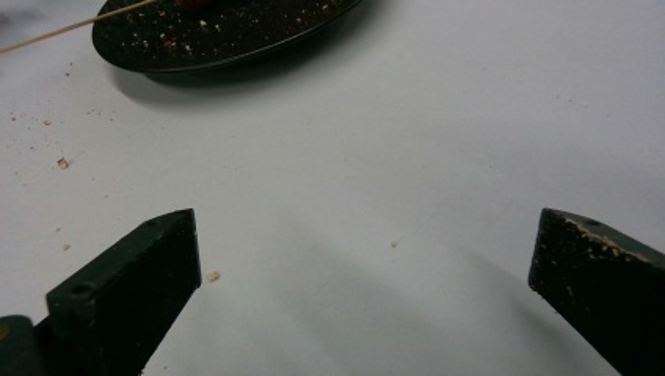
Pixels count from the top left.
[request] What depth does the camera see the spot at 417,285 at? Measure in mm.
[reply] 112
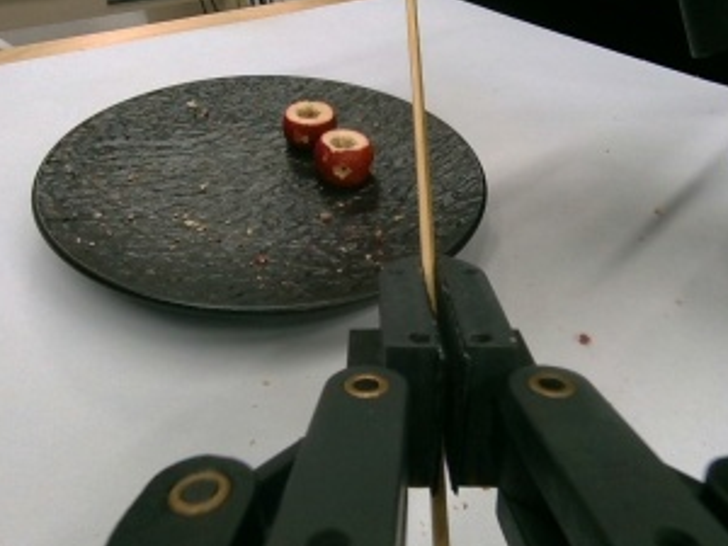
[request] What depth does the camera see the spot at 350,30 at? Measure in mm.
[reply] 479
